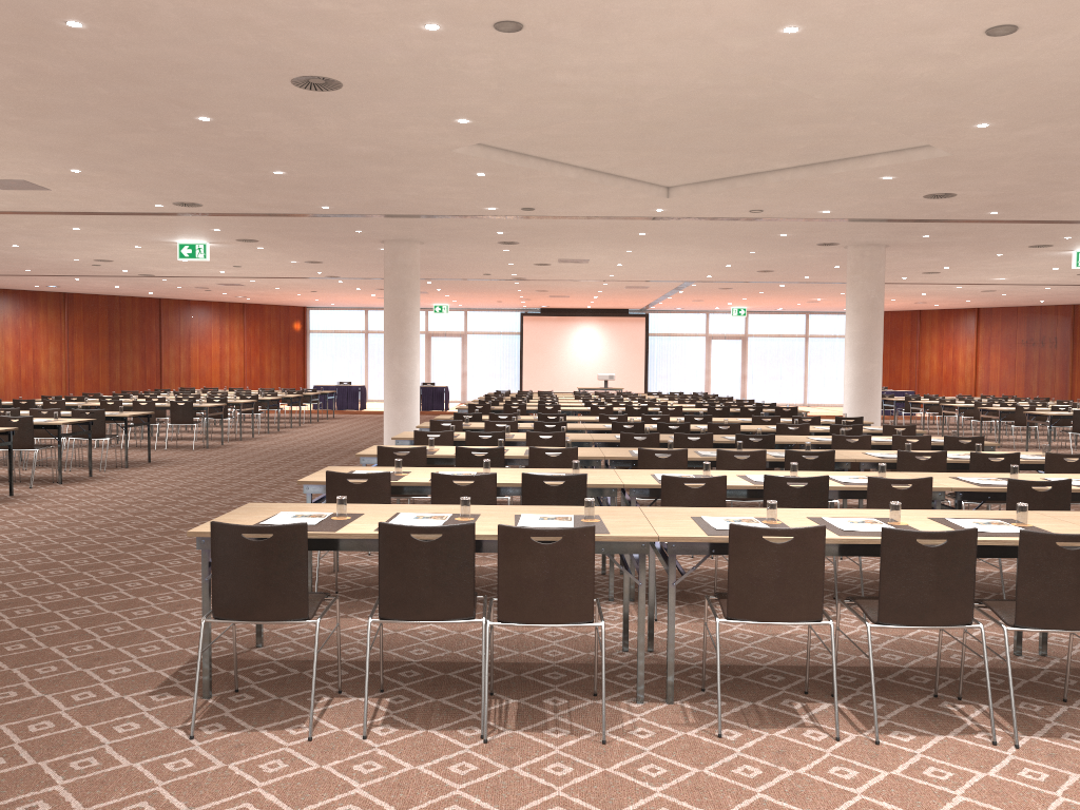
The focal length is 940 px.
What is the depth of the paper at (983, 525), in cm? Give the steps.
Edges: (950, 524), (1021, 528)
Physical size ~ 36.8 cm
Size in pixels = sqrt((1021 - 950)**2 + (528 - 524)**2) = 71 px
Depth = focal length * physical size / size in pixels = 940 * 36.8 / 71 = 487.2 cm
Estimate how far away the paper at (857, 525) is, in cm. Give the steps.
Edges: (822, 517), (892, 527)
Physical size ~ 36.8 cm
Size in pixels = sqrt((892 - 822)**2 + (527 - 517)**2) = 71 px
Depth = focal length * physical size / size in pixels = 940 * 36.8 / 71 = 487.2 cm
